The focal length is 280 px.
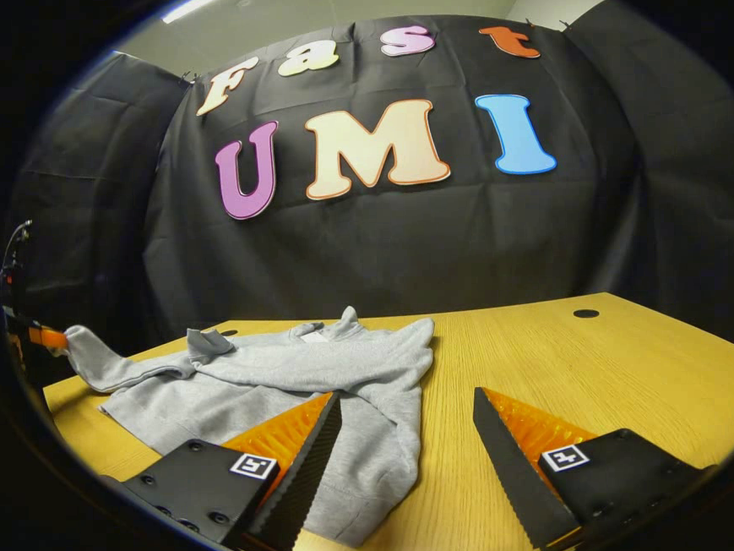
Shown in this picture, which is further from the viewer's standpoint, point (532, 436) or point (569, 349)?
point (569, 349)

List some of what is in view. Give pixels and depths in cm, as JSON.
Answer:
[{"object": "sweatshirt", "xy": [336, 371], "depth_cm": 31.3}]

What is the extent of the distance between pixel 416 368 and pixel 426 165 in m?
0.513

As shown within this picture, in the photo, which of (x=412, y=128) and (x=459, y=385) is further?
(x=412, y=128)

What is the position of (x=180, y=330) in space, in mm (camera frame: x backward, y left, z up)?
(-891, 778, -248)

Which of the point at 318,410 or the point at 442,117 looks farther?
the point at 442,117

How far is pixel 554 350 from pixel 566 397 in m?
0.126

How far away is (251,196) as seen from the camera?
2.329 feet

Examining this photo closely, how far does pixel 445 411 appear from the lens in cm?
22.6

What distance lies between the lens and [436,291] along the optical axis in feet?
2.041

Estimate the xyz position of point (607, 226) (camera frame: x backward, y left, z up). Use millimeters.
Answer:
(-471, -601, 148)

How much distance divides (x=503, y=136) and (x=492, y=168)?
4.39 inches

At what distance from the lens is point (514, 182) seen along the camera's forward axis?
0.529 m

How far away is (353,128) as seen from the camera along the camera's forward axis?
61.6 centimetres

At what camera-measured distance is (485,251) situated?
0.574 m

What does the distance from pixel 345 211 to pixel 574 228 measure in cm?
57.0

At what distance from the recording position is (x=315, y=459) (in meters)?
0.087

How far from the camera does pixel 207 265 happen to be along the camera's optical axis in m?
0.811
